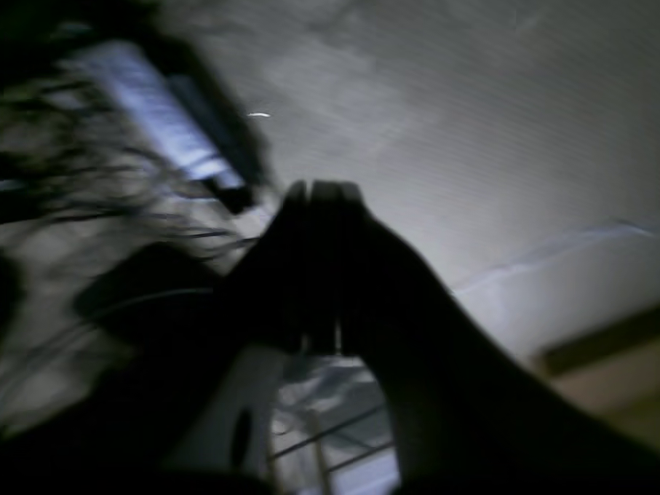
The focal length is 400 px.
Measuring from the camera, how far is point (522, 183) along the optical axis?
0.748 ft

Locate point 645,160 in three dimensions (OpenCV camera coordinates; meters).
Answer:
(0.186, -0.051, 0.234)

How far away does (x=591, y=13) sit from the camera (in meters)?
0.176

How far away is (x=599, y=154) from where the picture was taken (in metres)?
0.226

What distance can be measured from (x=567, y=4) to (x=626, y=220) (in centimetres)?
15.5

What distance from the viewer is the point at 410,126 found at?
0.194 metres

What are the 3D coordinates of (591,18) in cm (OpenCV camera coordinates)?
(11.8, -10.3, 17.8)

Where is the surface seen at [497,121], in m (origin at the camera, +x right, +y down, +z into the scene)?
(0.085, -0.064, 0.201)

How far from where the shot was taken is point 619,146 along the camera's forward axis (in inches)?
8.84

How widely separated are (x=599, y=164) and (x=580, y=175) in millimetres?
12

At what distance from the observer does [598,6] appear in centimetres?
17.5

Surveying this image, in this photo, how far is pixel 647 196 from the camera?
0.252 metres

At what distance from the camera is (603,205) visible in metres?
0.249

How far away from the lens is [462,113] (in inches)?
7.69
